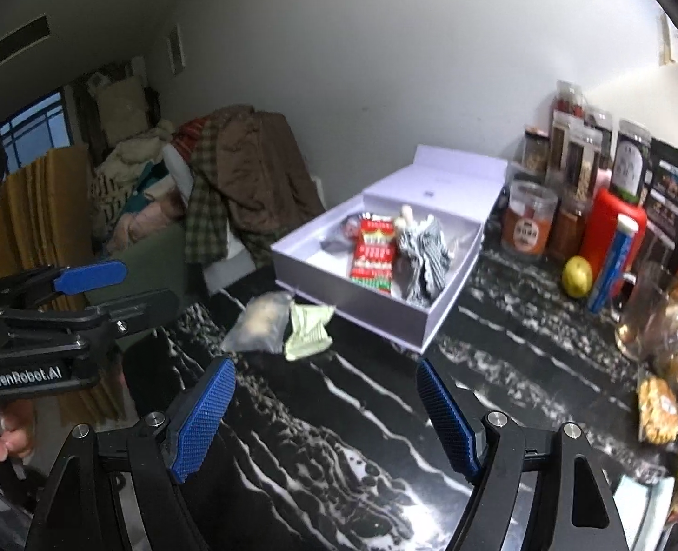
The z-distance from the camera to the surface at (182, 95) is 61.1 in.
Of the pair the surface at (287, 478) and the surface at (502, 176), the one farther out is the surface at (502, 176).
The distance separating the surface at (182, 95) and the surface at (525, 327) is roughly 90.7 in.
